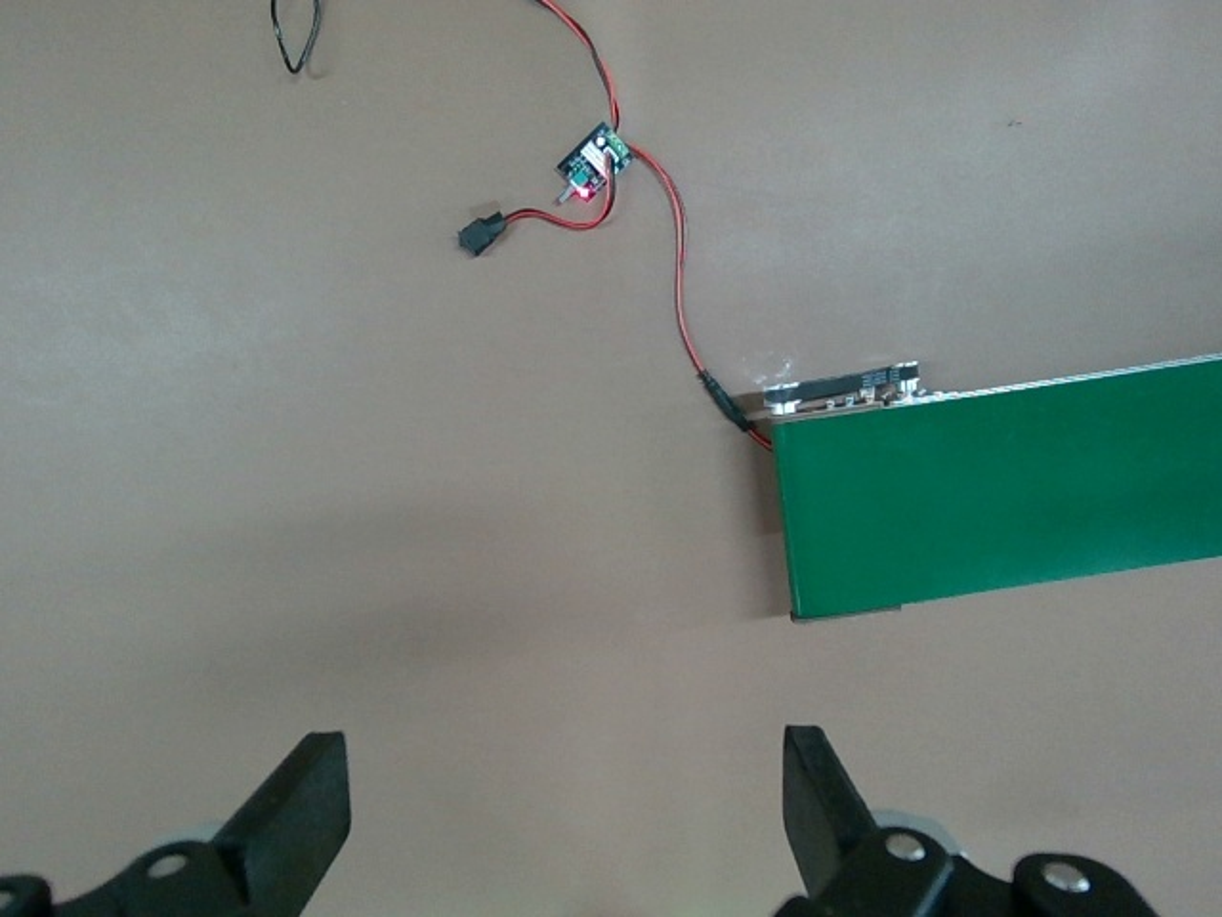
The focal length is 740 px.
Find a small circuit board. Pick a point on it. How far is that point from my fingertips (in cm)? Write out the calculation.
Where the fingertips would meet: at (570, 746), depth ≈ 16.4 cm
Small circuit board: at (583, 167), depth ≈ 56.2 cm
Forward = object depth - fingertip depth = 56.2 - 16.4 = 39.8 cm
Right of the fingertips ≈ -1.5 cm
Down from the fingertips ≈ -29.0 cm
Straight-line distance = √(forward² + right² + down²) = √(39.8² + (-1.5)² + (-29.0)²) = 49.3 cm
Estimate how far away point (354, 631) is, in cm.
63.1
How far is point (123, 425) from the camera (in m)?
0.603
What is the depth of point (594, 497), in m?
0.612
